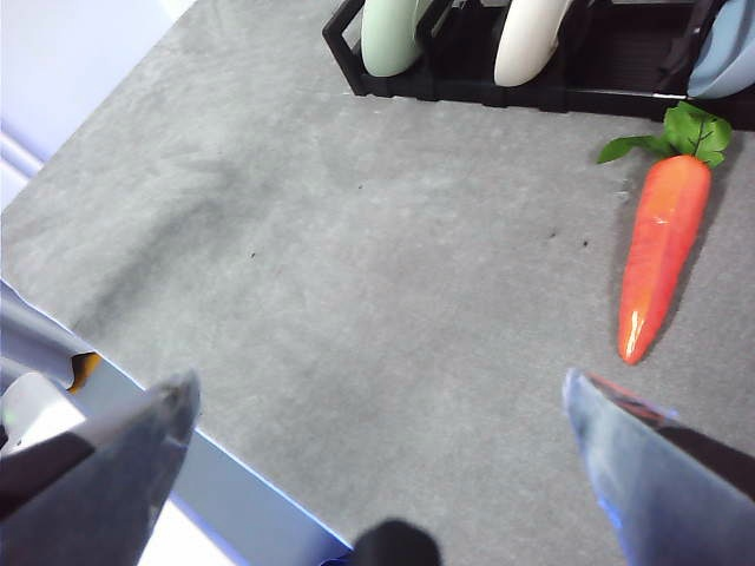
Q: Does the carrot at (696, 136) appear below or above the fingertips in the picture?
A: Above
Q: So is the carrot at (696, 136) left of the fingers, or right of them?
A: Right
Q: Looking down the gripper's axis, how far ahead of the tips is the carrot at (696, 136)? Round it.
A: Roughly 25cm
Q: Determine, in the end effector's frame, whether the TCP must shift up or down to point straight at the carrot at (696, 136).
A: Up
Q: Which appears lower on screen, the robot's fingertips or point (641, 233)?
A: The robot's fingertips
